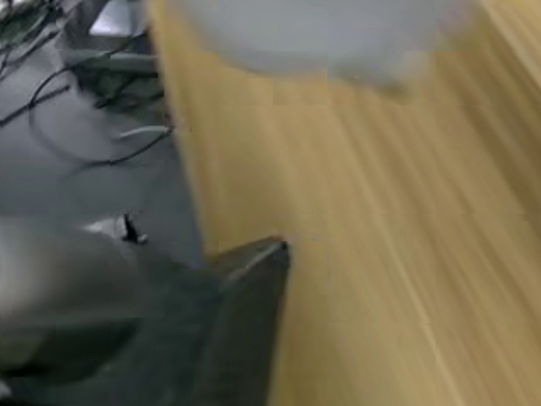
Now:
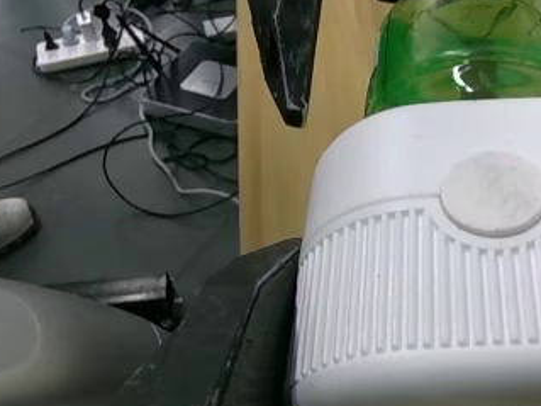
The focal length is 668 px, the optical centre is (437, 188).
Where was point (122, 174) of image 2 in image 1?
[54, 130]
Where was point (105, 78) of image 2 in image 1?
[10, 38]
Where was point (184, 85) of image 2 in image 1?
[94, 30]
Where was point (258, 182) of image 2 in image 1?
[184, 82]
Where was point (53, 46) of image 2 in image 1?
out of view
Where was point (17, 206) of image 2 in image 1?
out of view
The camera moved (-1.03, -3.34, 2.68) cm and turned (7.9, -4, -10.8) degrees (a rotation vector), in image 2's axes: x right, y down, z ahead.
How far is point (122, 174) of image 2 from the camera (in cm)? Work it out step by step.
Match in image 1: (54, 130)
Lens distortion: too large to triangulate
Depth: about 119.9 cm
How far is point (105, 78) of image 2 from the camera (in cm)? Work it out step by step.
Match in image 1: (10, 38)
Lens distortion: too large to triangulate
Depth: about 135.3 cm
